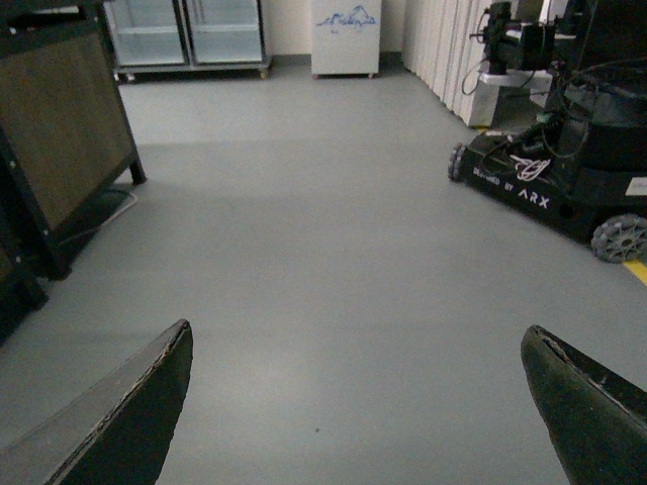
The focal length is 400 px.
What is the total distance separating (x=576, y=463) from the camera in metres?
0.08

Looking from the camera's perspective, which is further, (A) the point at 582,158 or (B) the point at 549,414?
(A) the point at 582,158

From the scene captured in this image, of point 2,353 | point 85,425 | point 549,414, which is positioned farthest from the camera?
point 2,353

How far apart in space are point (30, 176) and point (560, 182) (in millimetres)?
1389

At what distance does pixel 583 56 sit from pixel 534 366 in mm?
1184

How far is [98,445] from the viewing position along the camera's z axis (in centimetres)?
6.5

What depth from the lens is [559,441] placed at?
0.09 meters

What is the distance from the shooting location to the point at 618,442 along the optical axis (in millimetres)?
71

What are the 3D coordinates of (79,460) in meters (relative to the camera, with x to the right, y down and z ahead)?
(-0.037, 0.033, 0.061)

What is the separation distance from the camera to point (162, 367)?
8.2 cm

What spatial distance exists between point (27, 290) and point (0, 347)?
0.472ft

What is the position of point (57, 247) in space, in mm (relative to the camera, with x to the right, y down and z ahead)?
(-720, -1, 1078)

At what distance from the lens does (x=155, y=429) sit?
0.268ft

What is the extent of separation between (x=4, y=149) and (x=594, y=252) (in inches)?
59.82

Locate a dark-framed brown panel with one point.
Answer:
(61,131)

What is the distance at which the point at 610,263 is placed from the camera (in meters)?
1.09

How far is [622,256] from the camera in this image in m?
1.05

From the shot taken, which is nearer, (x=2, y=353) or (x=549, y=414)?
(x=549, y=414)
